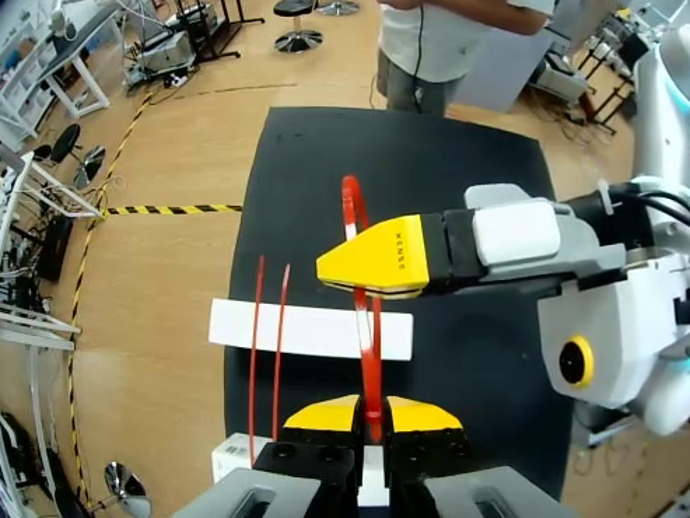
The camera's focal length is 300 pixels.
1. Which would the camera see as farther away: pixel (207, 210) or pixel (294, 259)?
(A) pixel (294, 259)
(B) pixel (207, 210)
B
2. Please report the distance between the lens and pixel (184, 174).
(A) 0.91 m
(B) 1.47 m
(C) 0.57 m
B
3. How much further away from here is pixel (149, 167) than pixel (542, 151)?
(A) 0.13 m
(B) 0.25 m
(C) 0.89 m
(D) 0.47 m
C
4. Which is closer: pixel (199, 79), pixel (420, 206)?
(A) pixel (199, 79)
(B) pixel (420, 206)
B
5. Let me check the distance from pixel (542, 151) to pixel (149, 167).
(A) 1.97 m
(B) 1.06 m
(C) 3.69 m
A
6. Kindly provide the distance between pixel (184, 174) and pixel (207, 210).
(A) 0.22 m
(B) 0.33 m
B
